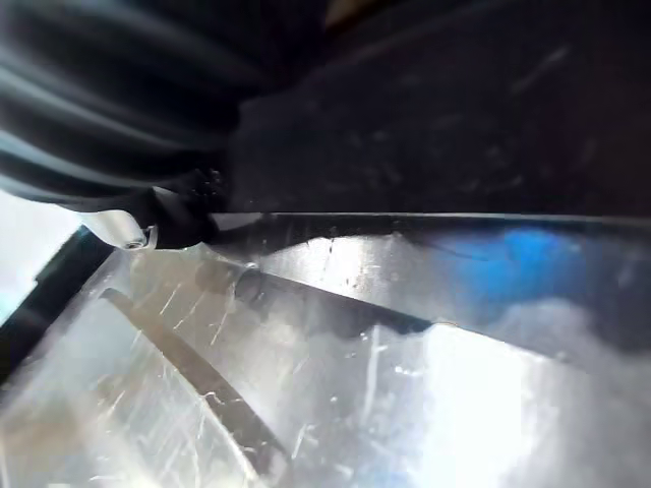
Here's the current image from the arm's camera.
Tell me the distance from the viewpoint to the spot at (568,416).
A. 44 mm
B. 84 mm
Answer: B. 84 mm
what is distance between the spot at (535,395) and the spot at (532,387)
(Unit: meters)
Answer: 0.002 m
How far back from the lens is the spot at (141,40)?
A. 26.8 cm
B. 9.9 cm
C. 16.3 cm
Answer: B. 9.9 cm
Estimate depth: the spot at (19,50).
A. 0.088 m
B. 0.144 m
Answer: A. 0.088 m
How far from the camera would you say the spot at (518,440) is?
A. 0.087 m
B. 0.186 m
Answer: A. 0.087 m
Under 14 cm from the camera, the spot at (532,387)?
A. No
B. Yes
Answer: B. Yes
